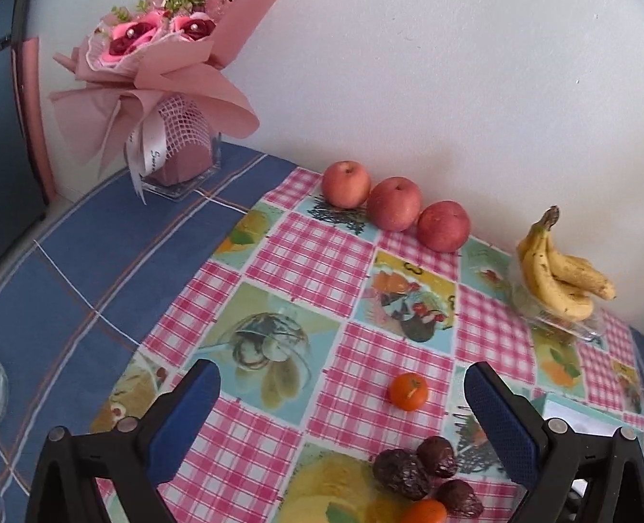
How much distance separates the camera from the spot at pixel (364, 473)? Roughly is fine. Don't use digits. -> seven inches
How much distance separates the camera from the spot at pixel (402, 419)? Roughly is fine. Don't use digits. -> nine inches
How much distance separates the camera from the spot at pixel (468, 203)? Roughly is fine. Don't use digits. -> sixteen inches
How much distance separates the camera from the spot at pixel (367, 289)? Roughly is fine. Don't use digits. -> twelve inches
How much distance separates the camera from the spot at pixel (301, 509)? Roughly is fine. Don't use digits. -> six inches
How much distance separates the camera from the spot at pixel (161, 275)? Roughly is fine. Don't use digits. -> eleven inches
The spot at pixel (218, 122) — depth? Roughly is fine. Don't use digits. -> ten inches
What is the true 3D distance from the spot at pixel (364, 473) to the spot at pixel (468, 203)? Roughly is fine. Don't use digits. -> sixteen inches
